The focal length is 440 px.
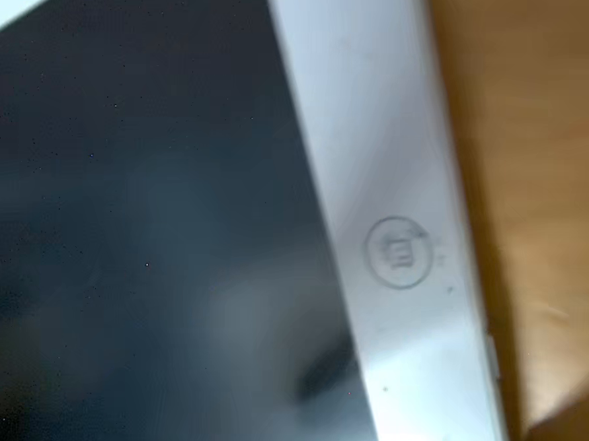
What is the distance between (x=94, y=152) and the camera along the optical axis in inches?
4.83

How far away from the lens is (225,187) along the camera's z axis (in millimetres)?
104

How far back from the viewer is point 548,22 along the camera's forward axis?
0.07 metres

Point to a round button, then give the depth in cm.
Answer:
[400, 251], 8.6 cm

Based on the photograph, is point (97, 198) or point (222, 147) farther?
point (97, 198)

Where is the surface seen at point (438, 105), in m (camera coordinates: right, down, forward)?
(0.026, -0.019, 0.078)

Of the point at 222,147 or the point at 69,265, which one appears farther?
the point at 69,265

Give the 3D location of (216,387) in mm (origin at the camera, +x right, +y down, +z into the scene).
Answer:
(-20, 42, 120)

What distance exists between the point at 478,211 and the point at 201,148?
6.2 centimetres

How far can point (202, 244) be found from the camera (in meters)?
0.11

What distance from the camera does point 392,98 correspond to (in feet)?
0.27

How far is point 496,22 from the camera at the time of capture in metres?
0.07

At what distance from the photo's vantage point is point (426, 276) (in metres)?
0.09

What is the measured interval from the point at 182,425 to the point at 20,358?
2.64 inches

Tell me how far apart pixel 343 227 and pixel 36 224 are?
9.7 centimetres

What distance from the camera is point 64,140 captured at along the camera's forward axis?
5.02 inches

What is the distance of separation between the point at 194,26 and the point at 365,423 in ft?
0.29
